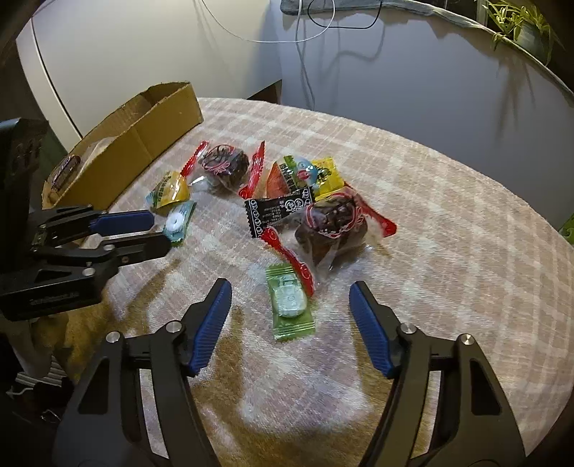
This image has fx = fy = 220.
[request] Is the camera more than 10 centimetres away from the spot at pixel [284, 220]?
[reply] yes
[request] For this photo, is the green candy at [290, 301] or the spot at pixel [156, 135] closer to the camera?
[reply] the green candy at [290, 301]
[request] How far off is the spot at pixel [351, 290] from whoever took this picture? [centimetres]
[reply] 11.1 centimetres
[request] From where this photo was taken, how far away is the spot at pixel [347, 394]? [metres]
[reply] 0.100 metres
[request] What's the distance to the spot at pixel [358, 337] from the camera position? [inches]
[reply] 4.7 inches
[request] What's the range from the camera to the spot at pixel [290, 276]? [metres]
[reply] 0.142 metres
